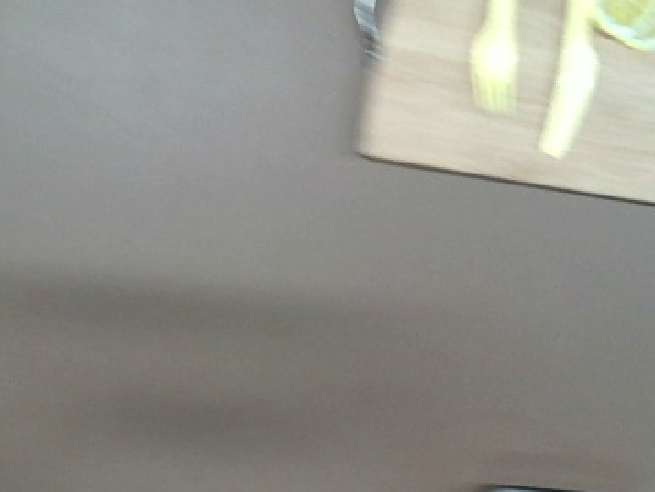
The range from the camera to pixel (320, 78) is 50.6 cm.
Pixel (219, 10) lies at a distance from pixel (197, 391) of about 26.6 cm.
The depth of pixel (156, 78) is 47.8 cm.
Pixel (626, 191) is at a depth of 57.3 cm.
